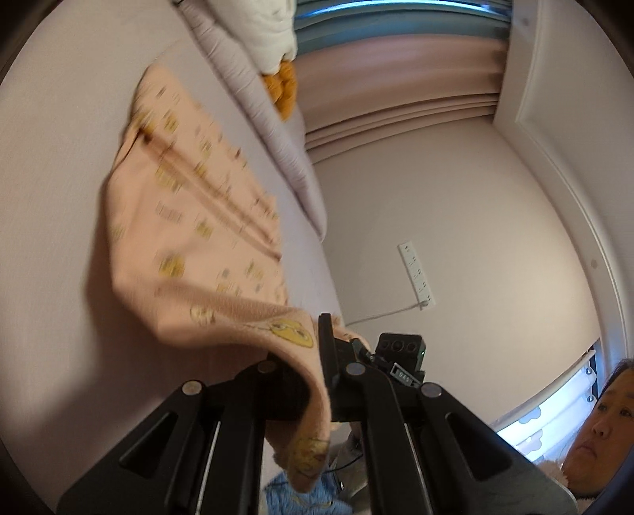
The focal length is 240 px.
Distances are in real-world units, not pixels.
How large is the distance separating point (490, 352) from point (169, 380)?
5.363ft

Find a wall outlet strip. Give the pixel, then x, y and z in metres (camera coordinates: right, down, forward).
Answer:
(416, 273), at (0.605, 0.085, 1.418)

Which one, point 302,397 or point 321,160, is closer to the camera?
point 302,397

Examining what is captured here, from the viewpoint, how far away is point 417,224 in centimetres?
149.0

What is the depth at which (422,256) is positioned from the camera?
1.434m

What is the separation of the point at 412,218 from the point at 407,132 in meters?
0.770

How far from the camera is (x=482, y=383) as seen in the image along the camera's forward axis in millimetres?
1115

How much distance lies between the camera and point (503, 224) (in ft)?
4.328

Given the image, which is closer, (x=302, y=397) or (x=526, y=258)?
(x=302, y=397)

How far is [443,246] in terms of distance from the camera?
1.413m

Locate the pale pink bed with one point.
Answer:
(52, 198)

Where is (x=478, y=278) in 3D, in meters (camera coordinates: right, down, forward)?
(1.012, 0.118, 1.300)

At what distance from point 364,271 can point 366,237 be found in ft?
0.745

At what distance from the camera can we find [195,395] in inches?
2.63

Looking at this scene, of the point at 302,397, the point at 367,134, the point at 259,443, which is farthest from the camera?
the point at 367,134

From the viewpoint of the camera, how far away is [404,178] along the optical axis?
1.581 meters

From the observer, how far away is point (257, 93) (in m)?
0.512

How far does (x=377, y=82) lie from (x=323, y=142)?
2.014 ft

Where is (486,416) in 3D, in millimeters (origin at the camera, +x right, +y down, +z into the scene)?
(1075, 1003, 1027)
